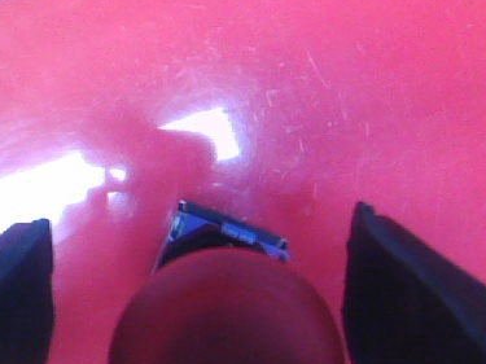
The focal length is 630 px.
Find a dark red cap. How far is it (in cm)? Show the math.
Pixel: (226, 351)
Edges: (110, 351), (342, 351)
Size in pixels = 342 − 110 = 232 px
Physical size ≈ 3.8 cm
Depth = focal length × physical size ÷ size in pixels = 630 × 3.8 ÷ 232 = 10.3 cm
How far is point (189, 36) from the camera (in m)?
0.182
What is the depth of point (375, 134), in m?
0.183
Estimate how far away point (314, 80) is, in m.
0.183
